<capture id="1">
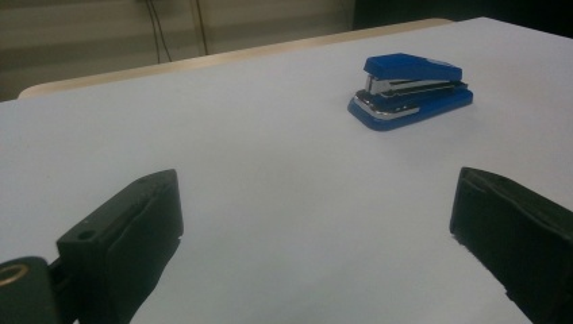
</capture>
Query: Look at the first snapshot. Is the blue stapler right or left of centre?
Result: Right.
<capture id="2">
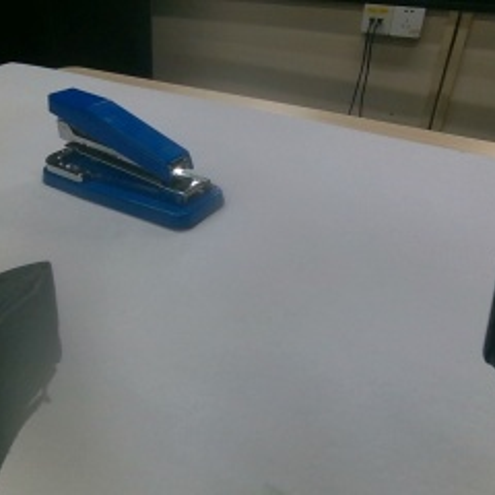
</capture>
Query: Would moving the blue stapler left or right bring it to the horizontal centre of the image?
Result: Right.
